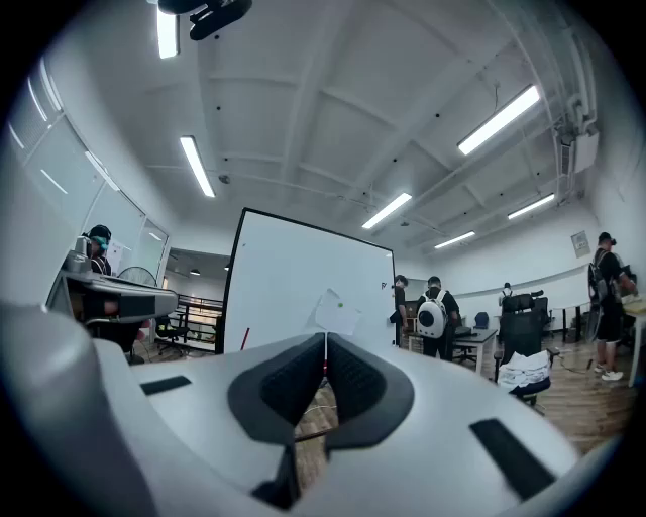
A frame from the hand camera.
- Euclidean the spot at column 413, row 254–the spot at column 281, row 283 (centimetres): 606
- distance from camera to the spot at column 245, row 195 (centimetres): 378
- camera-to-spot at column 345, row 148 distance (centimetres): 250
- the spot at column 245, row 195 to the paper at column 335, row 313 dist (centimetres): 420
